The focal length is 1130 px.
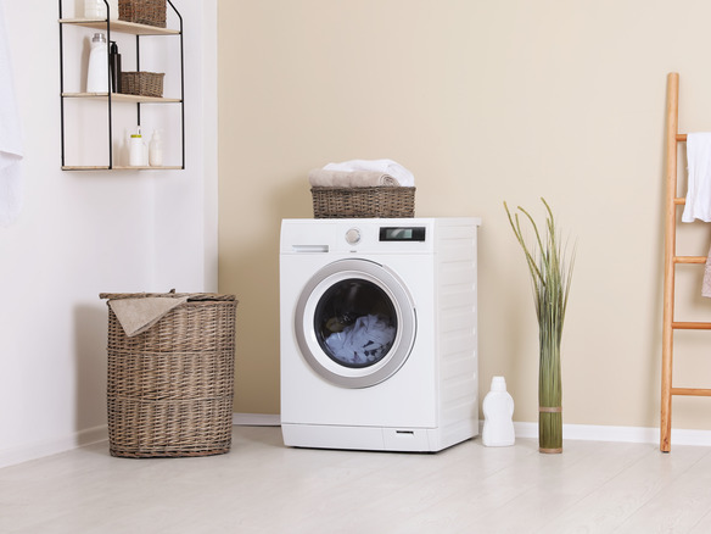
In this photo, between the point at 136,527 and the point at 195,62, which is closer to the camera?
the point at 136,527

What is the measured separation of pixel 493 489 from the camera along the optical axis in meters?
3.27

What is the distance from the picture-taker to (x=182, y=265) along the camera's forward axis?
4.57 m

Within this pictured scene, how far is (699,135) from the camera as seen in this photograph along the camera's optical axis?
389 cm

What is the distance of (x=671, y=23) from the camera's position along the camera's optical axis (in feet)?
13.0

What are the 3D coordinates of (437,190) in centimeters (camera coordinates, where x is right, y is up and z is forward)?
(31, 29, 430)

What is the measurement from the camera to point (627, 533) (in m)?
2.76

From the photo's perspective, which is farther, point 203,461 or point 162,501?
point 203,461

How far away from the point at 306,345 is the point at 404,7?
138 cm

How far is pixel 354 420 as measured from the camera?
12.8 ft

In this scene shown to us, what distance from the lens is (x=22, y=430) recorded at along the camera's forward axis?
12.6 feet

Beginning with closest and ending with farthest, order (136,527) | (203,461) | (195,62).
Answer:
(136,527), (203,461), (195,62)

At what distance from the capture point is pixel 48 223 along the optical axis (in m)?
3.96

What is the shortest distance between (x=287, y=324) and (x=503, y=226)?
899 millimetres

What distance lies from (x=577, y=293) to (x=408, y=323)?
71 cm

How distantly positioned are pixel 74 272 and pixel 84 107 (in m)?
0.60

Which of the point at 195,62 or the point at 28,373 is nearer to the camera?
the point at 28,373

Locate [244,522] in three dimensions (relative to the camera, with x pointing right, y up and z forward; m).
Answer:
(-0.28, -0.65, 2.90)

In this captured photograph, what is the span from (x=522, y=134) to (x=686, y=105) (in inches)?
23.3

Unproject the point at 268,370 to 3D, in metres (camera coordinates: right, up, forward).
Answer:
(-0.35, -0.41, 4.56)

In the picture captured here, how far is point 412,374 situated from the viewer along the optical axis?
382 cm

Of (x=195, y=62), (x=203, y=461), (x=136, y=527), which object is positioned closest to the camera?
(x=136, y=527)

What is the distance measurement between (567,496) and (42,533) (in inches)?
55.8
